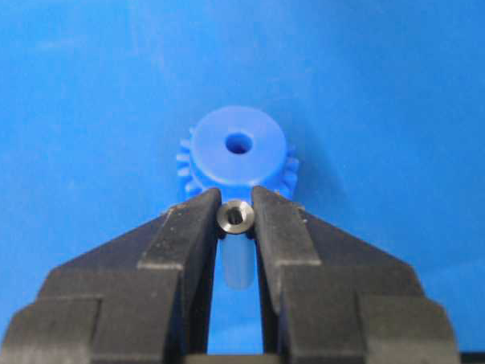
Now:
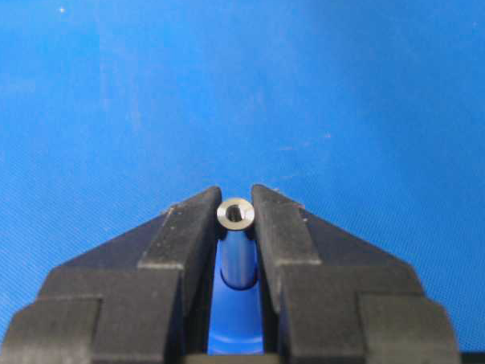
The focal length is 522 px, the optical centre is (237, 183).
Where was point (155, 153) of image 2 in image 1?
[176, 85]
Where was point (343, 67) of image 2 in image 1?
[321, 21]
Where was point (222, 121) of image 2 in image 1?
[226, 62]
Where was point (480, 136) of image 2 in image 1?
[429, 66]
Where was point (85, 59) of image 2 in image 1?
[120, 22]
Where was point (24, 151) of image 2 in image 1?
[78, 87]
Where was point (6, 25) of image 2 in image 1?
[59, 0]
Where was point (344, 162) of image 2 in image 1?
[321, 88]
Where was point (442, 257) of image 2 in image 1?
[395, 150]
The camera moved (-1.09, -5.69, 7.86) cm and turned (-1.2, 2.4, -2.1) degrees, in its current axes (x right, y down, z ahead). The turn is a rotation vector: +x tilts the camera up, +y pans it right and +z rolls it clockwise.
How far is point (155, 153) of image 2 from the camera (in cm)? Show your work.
Same point in image 1: (176, 85)
Lens distortion: small
Corrected for the turn = (176, 85) rotated by (1.2, -2.4, 2.1) degrees = (157, 70)
Disparity in y = 70 - 153 = -83 px
Pixels from centre = 70 - 183 = -113 px
Depth = (focal length * move down - pixels from centre * move ahead) / disparity = (522 * (-5.69) - (-113) * 7.86) / (-83) = (-2970.18 - (-888.18)) / (-83) = -2082 / (-83) = 25.1 cm
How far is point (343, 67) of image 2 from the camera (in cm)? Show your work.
Same point in image 1: (321, 21)
Lens distortion: small
Corrected for the turn = (321, 21) rotated by (1.2, -2.4, 2.1) degrees = (305, 13)
Disparity in y = 13 - 67 = -54 px
Pixels from centre = 13 - 183 = -170 px
Depth = (focal length * move down - pixels from centre * move ahead) / disparity = (522 * (-5.69) - (-170) * 7.86) / (-54) = (-2970.18 - (-1336.2)) / (-54) = -1633.98 / (-54) = 30.3 cm
